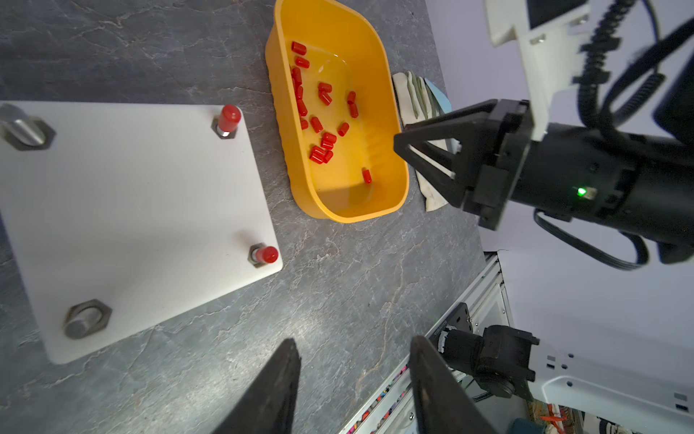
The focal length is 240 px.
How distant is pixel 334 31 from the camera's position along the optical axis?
0.32m

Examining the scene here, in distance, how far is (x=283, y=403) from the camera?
76 mm

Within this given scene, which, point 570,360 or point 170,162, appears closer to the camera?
point 170,162

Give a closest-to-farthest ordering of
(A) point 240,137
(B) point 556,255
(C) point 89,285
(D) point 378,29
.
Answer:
1. (C) point 89,285
2. (A) point 240,137
3. (D) point 378,29
4. (B) point 556,255

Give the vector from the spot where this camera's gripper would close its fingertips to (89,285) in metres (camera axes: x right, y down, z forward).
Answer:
(-0.118, -0.020, 0.015)

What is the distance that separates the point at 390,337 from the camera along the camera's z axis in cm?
37.5

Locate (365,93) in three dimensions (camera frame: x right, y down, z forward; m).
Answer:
(0.023, -0.169, 0.365)

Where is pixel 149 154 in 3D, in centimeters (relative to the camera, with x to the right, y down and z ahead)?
(-10.7, -2.9, 12.9)

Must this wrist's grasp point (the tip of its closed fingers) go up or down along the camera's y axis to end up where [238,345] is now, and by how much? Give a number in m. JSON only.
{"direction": "down", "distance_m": 0.072}

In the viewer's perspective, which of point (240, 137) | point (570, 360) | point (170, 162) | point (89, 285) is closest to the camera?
point (89, 285)

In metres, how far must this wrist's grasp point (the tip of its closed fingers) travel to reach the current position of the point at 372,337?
0.28

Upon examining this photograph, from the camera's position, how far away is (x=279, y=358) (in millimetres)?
81

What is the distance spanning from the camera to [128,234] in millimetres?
121

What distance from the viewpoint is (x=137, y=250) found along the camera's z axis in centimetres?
12.2

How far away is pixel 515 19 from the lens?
0.428 ft

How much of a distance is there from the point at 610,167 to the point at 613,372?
309 millimetres

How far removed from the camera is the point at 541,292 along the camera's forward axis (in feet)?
1.98

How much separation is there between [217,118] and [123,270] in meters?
0.09

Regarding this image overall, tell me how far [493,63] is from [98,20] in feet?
2.11

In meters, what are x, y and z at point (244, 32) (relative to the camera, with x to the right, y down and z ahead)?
(-0.123, -0.197, 0.282)

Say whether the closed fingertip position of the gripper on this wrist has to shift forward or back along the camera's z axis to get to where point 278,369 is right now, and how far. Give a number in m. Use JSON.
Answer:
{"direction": "back", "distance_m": 0.019}

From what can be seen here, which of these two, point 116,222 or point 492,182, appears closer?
point 116,222

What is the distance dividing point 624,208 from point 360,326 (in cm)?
29.2

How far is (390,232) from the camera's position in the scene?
0.40 metres

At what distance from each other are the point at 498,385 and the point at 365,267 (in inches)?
9.35

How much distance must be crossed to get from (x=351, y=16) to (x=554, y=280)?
0.67m
